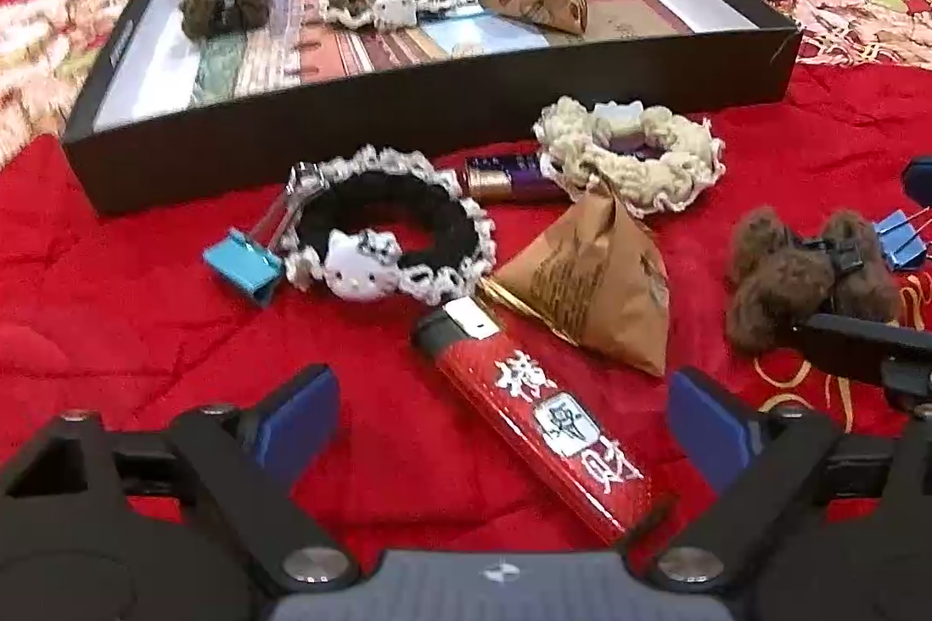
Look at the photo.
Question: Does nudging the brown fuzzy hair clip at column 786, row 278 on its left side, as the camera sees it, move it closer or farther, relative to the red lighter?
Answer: Farther

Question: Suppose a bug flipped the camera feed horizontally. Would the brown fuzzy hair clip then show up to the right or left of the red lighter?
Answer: Left

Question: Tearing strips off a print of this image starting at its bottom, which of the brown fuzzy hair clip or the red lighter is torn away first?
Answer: The red lighter

